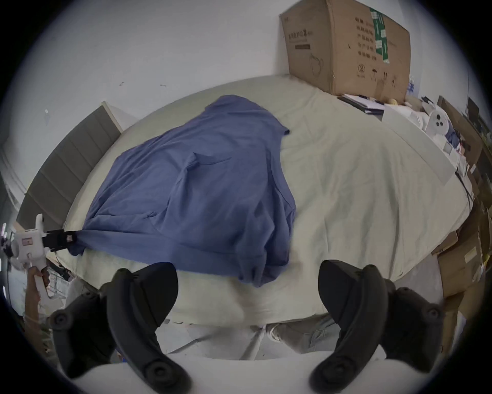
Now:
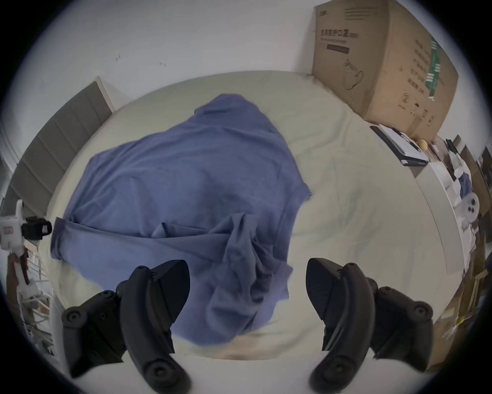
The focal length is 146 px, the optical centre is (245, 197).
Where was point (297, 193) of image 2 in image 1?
[280, 132]
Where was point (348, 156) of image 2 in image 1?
[316, 113]
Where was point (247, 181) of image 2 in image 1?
[248, 133]
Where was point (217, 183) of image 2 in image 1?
[230, 137]
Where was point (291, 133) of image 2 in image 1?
[273, 109]
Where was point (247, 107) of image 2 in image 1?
[241, 99]
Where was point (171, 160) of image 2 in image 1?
[195, 136]
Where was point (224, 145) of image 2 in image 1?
[230, 121]
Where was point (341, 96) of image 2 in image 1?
[314, 83]
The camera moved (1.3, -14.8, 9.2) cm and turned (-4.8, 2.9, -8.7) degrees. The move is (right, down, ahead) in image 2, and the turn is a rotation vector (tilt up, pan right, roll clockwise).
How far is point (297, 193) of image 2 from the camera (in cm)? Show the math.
Match in image 1: (280, 132)
Lens distortion: too large to triangulate
Depth ≈ 19.2 cm
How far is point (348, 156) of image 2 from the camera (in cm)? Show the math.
Match in image 1: (316, 113)
Lens distortion: too large to triangulate
Depth ≈ 22.9 cm
